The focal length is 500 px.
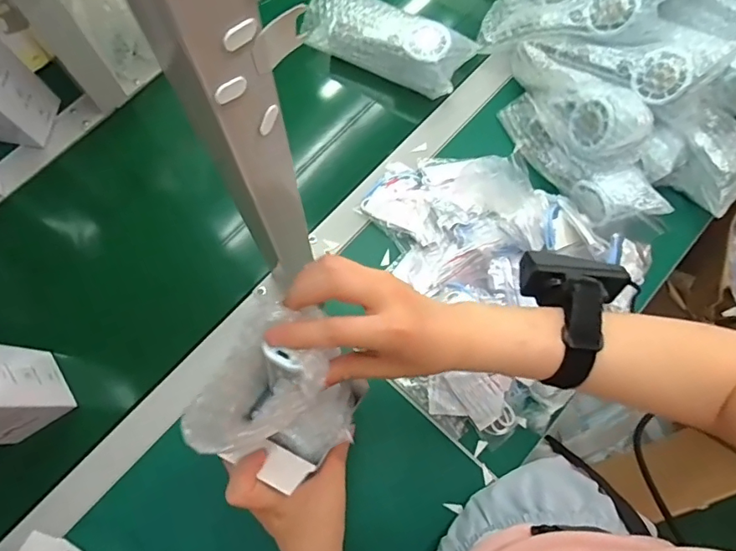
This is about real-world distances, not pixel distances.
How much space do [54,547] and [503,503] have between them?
432 mm

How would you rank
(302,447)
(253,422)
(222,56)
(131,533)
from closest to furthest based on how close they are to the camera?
1. (222,56)
2. (253,422)
3. (302,447)
4. (131,533)

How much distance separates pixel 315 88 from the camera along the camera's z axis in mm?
1010

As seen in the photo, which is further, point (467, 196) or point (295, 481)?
point (467, 196)

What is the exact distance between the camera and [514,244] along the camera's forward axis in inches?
20.92

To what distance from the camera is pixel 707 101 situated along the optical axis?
58.9 centimetres

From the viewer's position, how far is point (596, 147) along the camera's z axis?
54.0 cm

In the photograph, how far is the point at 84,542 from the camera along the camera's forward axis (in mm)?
492

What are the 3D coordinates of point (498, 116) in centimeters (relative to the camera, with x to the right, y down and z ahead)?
(16.4, -20.1, 63.1)

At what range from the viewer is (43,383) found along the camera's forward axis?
1.596ft

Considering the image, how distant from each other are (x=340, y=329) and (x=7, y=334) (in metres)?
0.608

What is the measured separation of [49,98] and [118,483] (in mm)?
466

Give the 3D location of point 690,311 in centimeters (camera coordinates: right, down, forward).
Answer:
(62.3, 7.0, 98.7)

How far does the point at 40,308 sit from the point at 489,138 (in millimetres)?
649

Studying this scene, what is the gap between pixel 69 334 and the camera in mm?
688

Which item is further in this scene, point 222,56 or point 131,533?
point 131,533

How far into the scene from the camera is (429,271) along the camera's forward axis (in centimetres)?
55.8

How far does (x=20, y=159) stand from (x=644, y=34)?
0.747 m

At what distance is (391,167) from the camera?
0.611 metres

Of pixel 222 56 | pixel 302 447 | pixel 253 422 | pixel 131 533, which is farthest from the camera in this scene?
pixel 131 533

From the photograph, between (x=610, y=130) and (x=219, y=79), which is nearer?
(x=219, y=79)

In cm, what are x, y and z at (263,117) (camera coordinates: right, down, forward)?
(-5.6, -8.5, 26.4)

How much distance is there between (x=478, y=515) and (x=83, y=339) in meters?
0.576
